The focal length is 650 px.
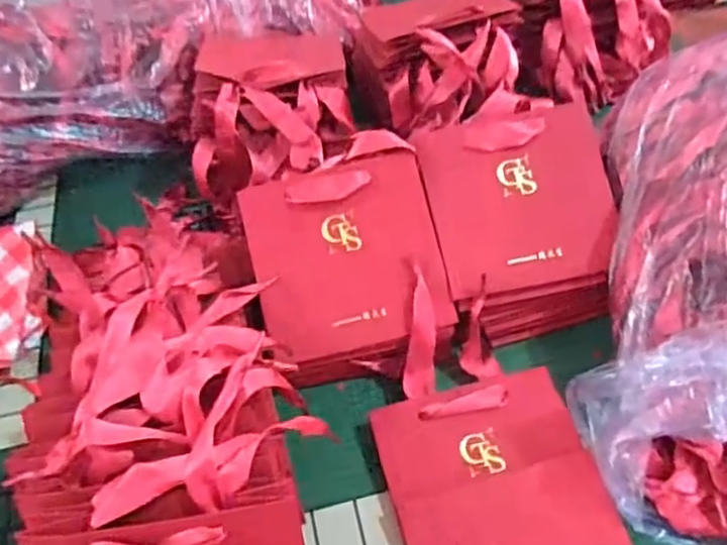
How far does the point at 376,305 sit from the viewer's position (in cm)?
49.7

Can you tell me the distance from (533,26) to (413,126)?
21.3 cm

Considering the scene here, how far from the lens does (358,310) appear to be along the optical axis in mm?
499

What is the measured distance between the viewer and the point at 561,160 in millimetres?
507

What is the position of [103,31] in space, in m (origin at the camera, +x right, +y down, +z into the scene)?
(-0.269, -0.249, 0.676)

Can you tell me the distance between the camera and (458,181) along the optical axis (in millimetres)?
515

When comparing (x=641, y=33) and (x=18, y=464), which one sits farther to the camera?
(x=641, y=33)

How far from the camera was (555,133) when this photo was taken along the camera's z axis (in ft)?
1.678

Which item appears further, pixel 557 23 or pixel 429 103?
pixel 557 23

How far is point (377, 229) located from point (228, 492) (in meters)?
0.231

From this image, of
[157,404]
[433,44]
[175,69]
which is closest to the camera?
[157,404]

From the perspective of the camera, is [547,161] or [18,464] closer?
[18,464]

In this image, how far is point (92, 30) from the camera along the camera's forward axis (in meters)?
0.673

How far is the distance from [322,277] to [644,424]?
0.798 ft

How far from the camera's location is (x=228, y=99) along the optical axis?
574 mm

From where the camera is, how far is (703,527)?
413 millimetres

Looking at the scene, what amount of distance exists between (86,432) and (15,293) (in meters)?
0.267

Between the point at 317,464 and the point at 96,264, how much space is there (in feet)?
0.810

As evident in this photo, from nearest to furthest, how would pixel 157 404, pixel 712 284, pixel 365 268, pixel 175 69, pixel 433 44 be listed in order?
pixel 157 404 → pixel 712 284 → pixel 365 268 → pixel 433 44 → pixel 175 69

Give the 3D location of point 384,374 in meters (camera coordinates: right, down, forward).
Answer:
(0.016, 0.079, 0.506)

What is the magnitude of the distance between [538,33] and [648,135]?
0.271m

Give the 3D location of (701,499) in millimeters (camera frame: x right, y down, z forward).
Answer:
(215, 144, 415)

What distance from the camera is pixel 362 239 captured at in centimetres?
49.7
